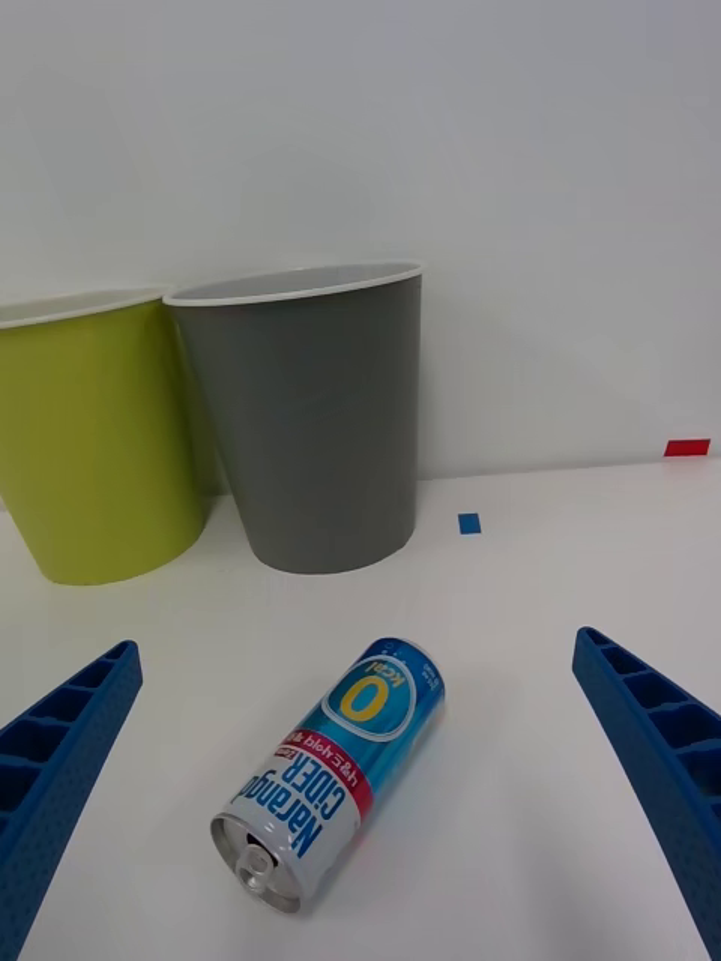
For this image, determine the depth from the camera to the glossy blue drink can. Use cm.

approx. 25.9 centimeters

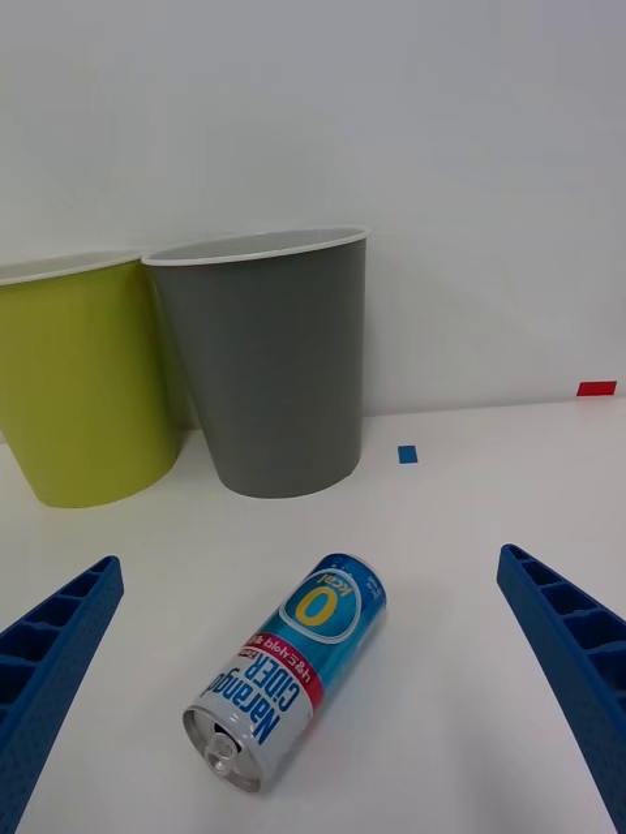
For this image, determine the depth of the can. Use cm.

approx. 26.6 centimeters

